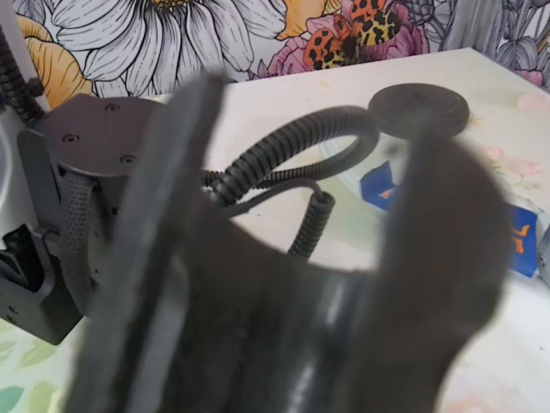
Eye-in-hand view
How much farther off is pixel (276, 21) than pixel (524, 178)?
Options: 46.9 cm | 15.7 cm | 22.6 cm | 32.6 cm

22.6 cm

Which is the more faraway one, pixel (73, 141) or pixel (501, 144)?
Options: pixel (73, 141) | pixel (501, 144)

pixel (501, 144)

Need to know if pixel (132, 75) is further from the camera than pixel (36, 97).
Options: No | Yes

Yes

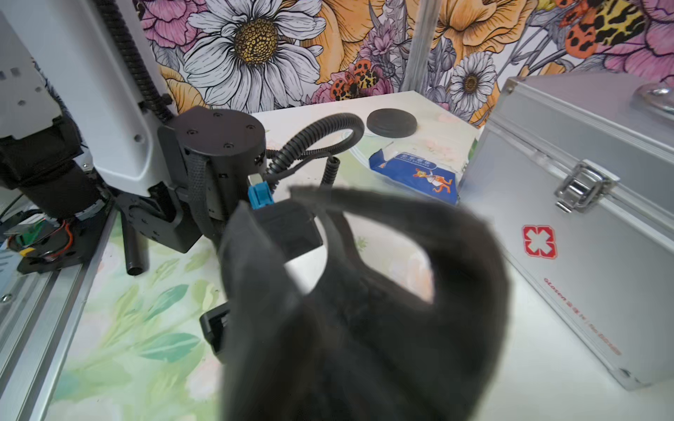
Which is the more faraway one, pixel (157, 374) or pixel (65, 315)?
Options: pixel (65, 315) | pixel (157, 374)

pixel (65, 315)

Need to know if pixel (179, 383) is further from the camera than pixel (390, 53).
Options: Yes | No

No

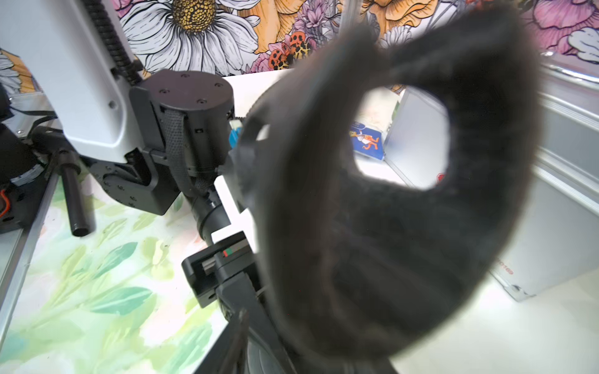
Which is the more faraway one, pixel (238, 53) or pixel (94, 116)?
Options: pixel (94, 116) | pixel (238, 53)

pixel (238, 53)

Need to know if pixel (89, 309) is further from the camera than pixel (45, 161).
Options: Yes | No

No

